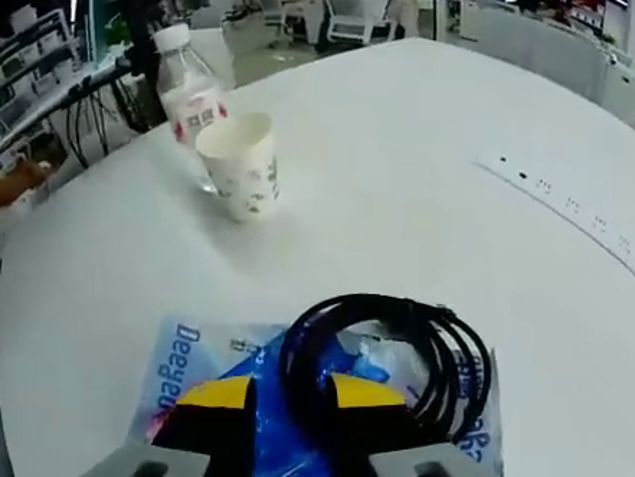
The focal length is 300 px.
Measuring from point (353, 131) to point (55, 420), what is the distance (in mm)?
439

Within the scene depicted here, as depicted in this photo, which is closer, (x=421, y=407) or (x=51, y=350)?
(x=421, y=407)

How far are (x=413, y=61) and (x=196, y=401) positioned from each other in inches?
28.81

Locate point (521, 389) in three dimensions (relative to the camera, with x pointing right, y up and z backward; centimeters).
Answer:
(13.7, -9.6, -14.8)

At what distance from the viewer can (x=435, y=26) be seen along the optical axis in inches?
106.75

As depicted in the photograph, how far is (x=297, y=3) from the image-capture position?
3481 millimetres

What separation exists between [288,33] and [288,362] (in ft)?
15.991

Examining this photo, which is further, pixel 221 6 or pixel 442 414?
pixel 221 6

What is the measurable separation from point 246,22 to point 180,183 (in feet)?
16.808

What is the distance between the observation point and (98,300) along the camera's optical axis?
221 mm

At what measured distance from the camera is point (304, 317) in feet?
0.535

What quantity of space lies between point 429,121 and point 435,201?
0.558 ft

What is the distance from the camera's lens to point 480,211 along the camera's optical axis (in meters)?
0.257

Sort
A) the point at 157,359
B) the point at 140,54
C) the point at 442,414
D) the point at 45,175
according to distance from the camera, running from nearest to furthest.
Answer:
the point at 442,414
the point at 157,359
the point at 140,54
the point at 45,175

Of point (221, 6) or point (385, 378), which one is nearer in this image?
point (385, 378)

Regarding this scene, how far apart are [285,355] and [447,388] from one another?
87 millimetres

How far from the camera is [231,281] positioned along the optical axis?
227mm

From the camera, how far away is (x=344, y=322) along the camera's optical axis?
15.7 cm

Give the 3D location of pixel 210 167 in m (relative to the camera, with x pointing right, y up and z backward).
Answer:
(-0.081, 0.055, -0.219)

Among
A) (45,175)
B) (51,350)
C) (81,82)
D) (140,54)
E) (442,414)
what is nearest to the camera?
(442,414)

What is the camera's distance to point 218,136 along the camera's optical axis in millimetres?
234

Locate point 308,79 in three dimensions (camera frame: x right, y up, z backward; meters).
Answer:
(-0.010, 0.300, -0.522)

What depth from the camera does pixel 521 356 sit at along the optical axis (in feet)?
0.535
